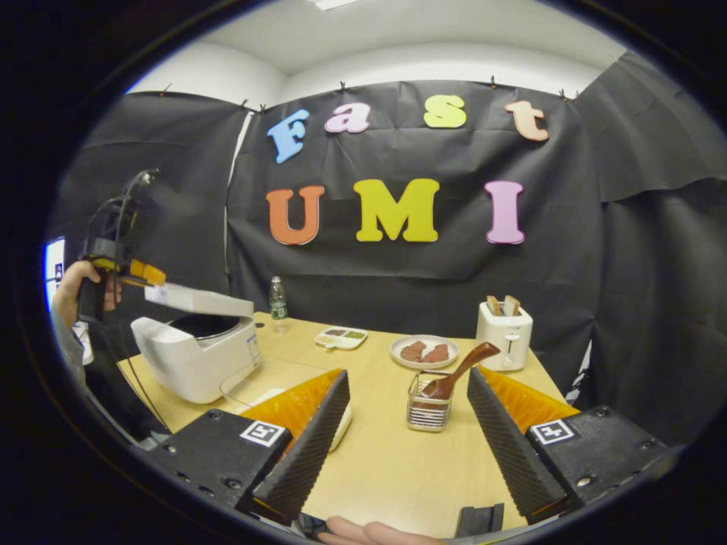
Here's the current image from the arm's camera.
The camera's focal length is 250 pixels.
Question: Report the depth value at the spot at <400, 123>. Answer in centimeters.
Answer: About 91.9 cm from the camera.

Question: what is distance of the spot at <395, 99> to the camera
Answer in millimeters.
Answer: It's 914 mm away.

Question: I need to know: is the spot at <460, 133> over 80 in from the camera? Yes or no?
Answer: no

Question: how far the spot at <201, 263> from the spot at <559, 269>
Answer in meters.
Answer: Around 1.625 m, point to point.

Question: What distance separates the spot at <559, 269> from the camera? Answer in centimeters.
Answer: Looks like 74.8 cm.

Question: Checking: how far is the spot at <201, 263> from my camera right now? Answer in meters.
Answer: I'd say 1.014 m.

